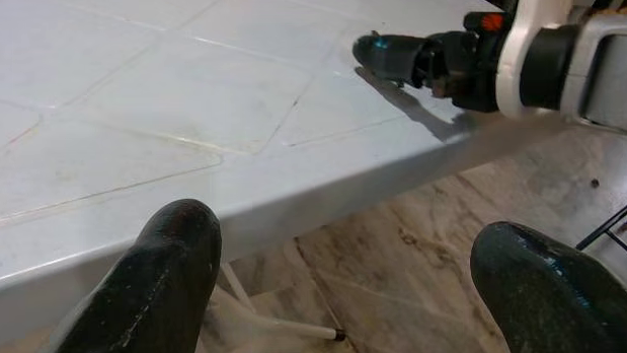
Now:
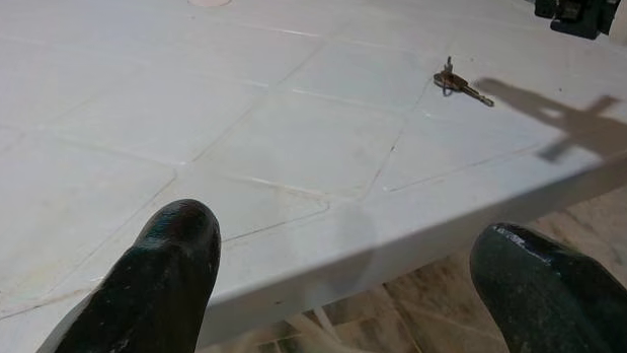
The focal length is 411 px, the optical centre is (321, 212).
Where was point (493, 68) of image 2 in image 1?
[404, 32]
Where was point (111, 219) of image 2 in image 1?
out of view
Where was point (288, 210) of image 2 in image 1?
[176, 162]
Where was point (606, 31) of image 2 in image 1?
moved
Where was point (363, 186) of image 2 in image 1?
[261, 140]
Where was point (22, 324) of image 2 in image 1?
out of view
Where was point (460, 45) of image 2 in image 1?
[373, 6]
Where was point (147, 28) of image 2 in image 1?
out of view
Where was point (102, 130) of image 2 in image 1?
out of view
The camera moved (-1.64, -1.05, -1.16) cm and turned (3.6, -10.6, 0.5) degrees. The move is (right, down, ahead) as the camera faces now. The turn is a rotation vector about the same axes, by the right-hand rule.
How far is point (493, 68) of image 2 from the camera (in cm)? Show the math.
In image 1: (404, 32)
Lens distortion: small
Corrected for the turn = (404, 32) rotated by (-3.6, 10.6, -0.5) degrees = (482, 52)
Parallax in y = 52 - 68 = -16 px
Pixels from centre = 52 - 212 = -160 px
Depth = (focal length * move down - pixels from centre * move ahead) / parallax = (411 * (-1.05) - (-160) * (-1.16)) / (-16) = (-431.55 - 185.6) / (-16) = -617.15 / (-16) = 38.6 cm
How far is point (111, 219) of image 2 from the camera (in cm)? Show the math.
In image 1: out of view, so can't triangulate
Depth: about 22.5 cm
